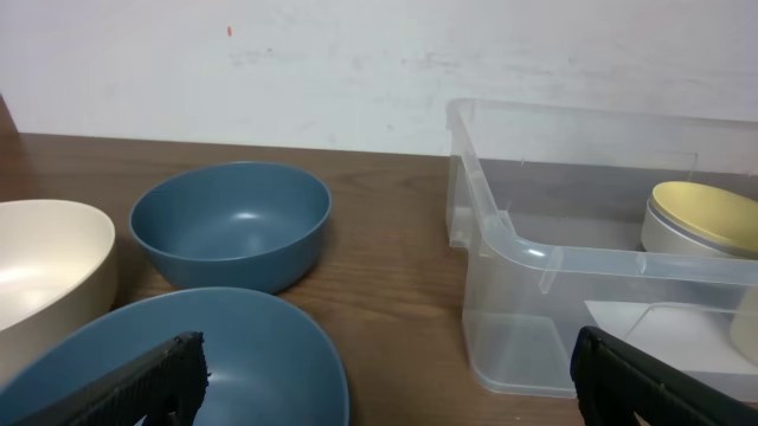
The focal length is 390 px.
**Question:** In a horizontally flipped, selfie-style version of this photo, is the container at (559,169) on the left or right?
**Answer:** left

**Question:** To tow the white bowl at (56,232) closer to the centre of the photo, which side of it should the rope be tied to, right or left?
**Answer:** right

